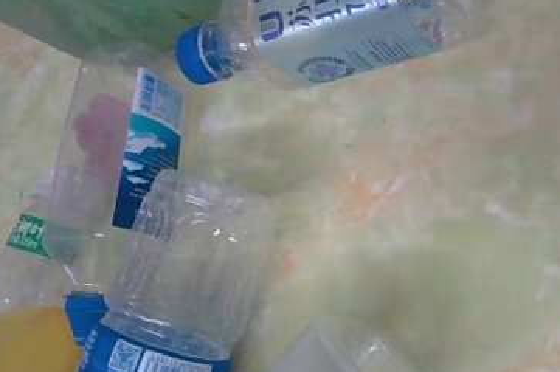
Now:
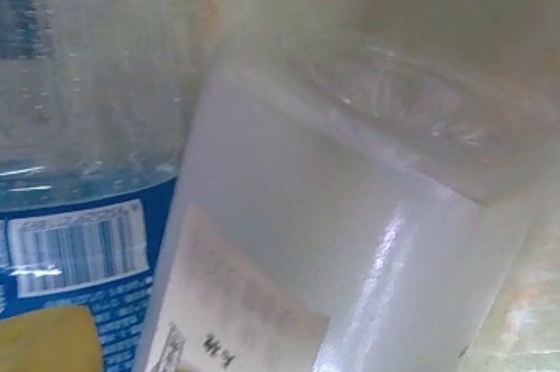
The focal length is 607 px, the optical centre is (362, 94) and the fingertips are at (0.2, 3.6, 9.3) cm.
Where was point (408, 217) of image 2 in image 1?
out of view
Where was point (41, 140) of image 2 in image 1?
[178, 309]
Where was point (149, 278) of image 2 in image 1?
out of view
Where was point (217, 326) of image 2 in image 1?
out of view
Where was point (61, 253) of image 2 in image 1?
out of view
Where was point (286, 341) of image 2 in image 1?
out of view
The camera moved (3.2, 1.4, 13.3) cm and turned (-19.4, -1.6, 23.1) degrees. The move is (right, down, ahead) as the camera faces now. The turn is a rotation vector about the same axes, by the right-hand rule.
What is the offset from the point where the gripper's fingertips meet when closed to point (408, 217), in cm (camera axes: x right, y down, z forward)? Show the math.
In image 1: out of view, so can't triangulate
Depth by eye ≈ 9.0 cm
Right of the camera = (x − centre x) × depth ÷ focal length = (408 − 362) × 9.0 ÷ 607 = 0.7 cm
Down from the camera = (y − centre y) × depth ÷ focal length = (217 − 94) × 9.0 ÷ 607 = 1.8 cm
Offset = (right, down, depth) − fingertips = (0.7, 1.8, 9.0) − (0.2, 3.6, 9.3) = (0.5, -1.8, -0.3) cm
Between the fingers? maybe
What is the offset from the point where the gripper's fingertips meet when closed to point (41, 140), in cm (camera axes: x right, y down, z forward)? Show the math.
In image 1: (178, 309)
Lens distortion: small
Corrected for the turn = (178, 309) rotated by (19.4, 1.6, -23.1) degrees = (261, 146)
Parallax in x = 261 − 41 = 220 px
Pixels from centre = 261 − 362 = -101 px
Depth = (focal length × move right − pixels from centre × move ahead) ÷ parallax = (607 × 3.2 − (-101) × 13.3) ÷ 220 = (1942.4 − (-1343.3)) ÷ 220 = 3285.7 ÷ 220 = 14.9 cm
Right of the camera = (x − centre x) × depth ÷ focal length = (41 − 362) × 14.9 ÷ 607 = -7.9 cm
Down from the camera = (y − centre y) × depth ÷ focal length = (140 − 94) × 14.9 ÷ 607 = 1.1 cm
Offset = (right, down, depth) − fingertips = (-7.9, 1.1, 14.9) − (0.2, 3.6, 9.3) = (-8.1, -2.5, 5.6) cm
Between the fingers? no
